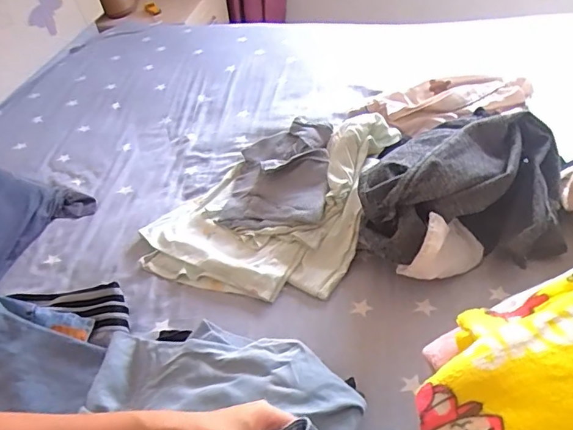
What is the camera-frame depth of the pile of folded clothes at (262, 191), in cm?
84.0
